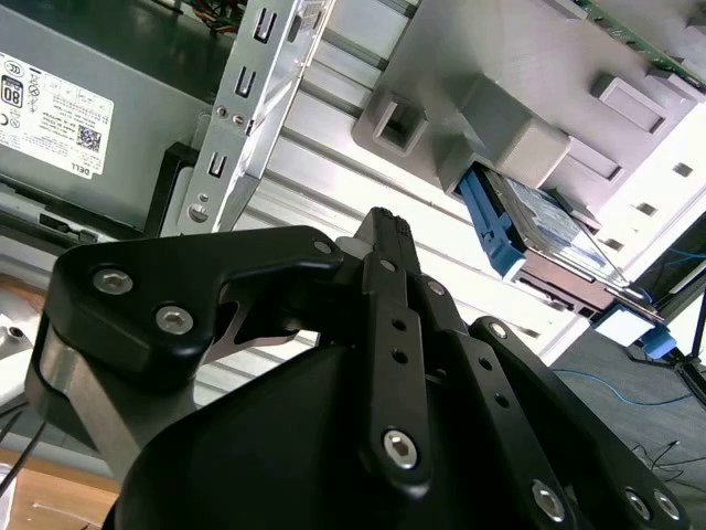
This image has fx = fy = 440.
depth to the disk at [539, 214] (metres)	0.28
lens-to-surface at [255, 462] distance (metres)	0.06
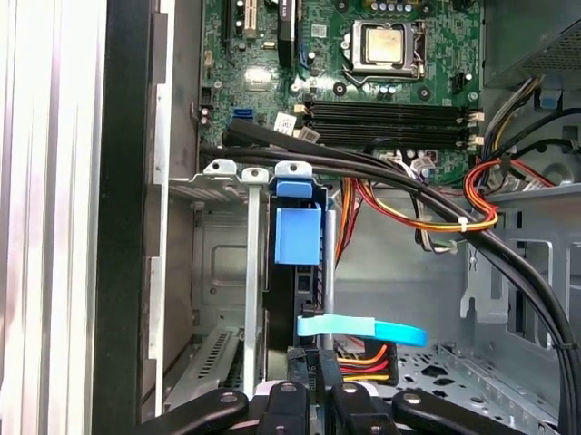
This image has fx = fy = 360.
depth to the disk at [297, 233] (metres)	0.17
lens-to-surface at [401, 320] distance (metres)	0.33
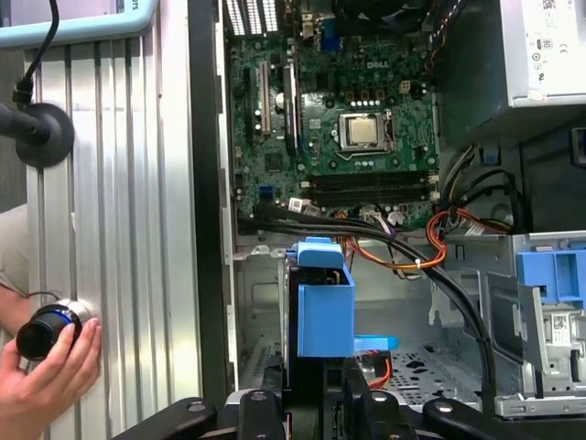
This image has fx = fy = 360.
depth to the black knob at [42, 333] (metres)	0.40
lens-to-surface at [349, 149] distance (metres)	0.43
